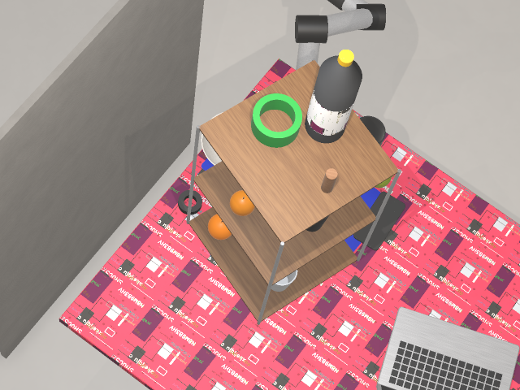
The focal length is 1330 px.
Input: Which one is farther, camera-wise: the cylinder at [329, 180] or the laptop at [444, 357]?
Output: The laptop
Input: Now find how far the phone at [383, 223] is from the laptop at [444, 357]. Answer in m.
Output: 0.38m
Input: What's the 3D distance the surface at [365, 91] to the cylinder at [329, 180]? Answer in m.
Output: 1.88m
